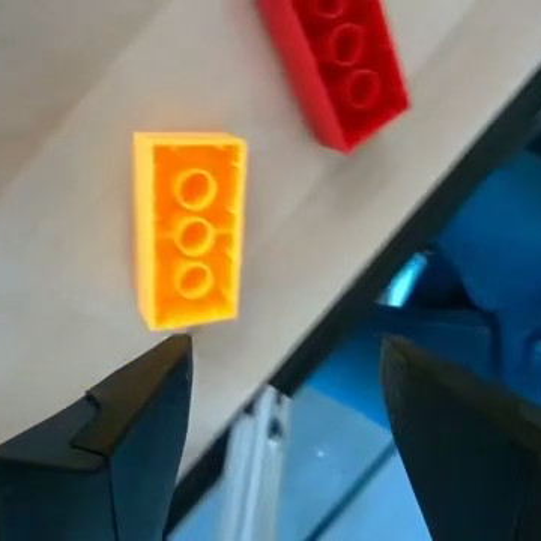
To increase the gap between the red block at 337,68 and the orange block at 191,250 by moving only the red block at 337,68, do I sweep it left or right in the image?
right
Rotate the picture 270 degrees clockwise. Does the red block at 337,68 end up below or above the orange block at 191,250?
above
